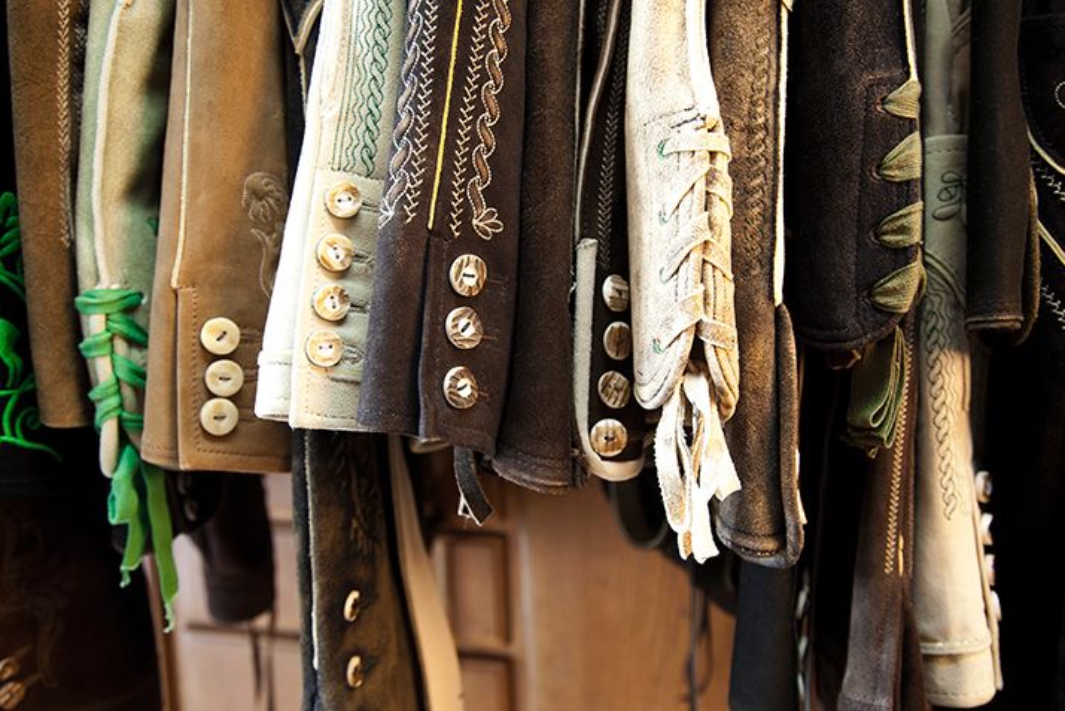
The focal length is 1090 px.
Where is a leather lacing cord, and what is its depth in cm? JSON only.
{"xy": [706, 377], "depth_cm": 52.3}
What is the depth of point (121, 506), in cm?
65.0
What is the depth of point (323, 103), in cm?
57.4
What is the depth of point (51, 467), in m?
0.681
